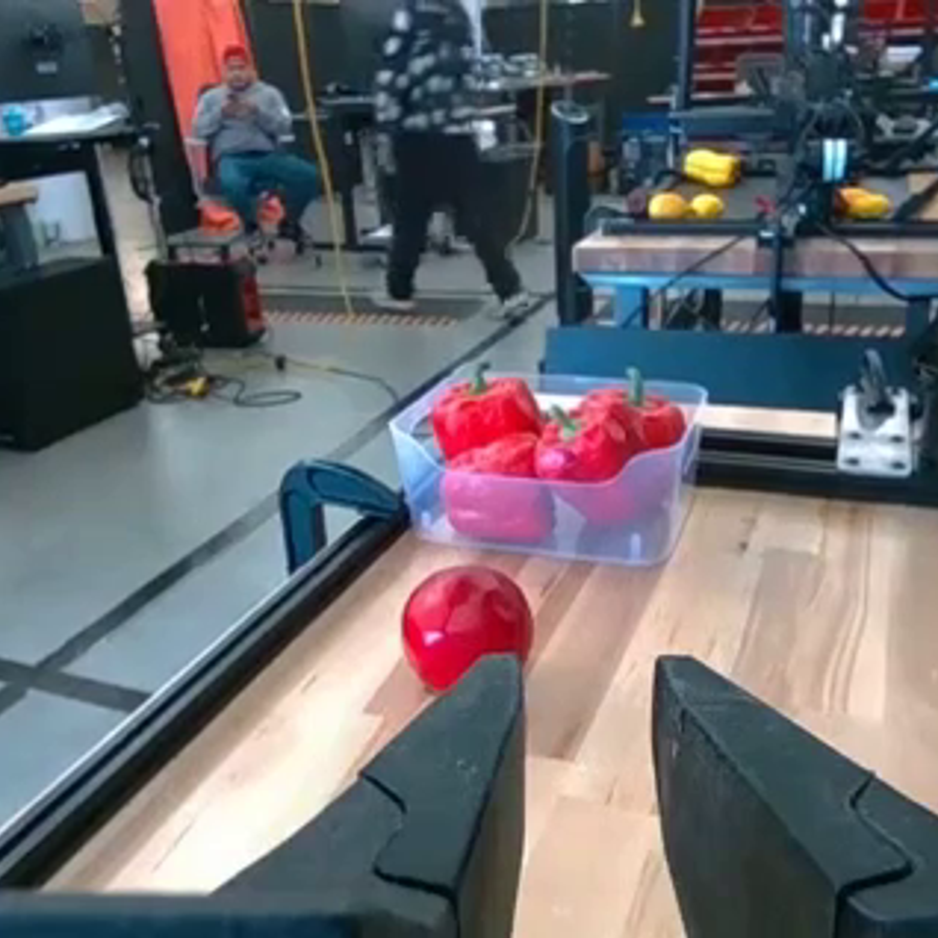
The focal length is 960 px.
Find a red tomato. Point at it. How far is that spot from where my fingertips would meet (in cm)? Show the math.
Where the fingertips would meet: pixel (599, 706), depth ~ 11.0 cm
Red tomato: pixel (467, 609), depth ~ 47.4 cm
Ahead = object depth - fingertip depth = 47.4 - 11.0 = 36.4 cm
Right of the fingertips ~ -3.1 cm
Down from the fingertips ~ 1.5 cm
Distance = sqrt(ahead**2 + right**2 + down**2) = sqrt(36.4**2 + (-3.1)**2 + 1.5**2) = 36.6 cm
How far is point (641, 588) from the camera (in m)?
0.59
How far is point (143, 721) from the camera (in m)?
0.46
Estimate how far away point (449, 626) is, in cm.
47.1
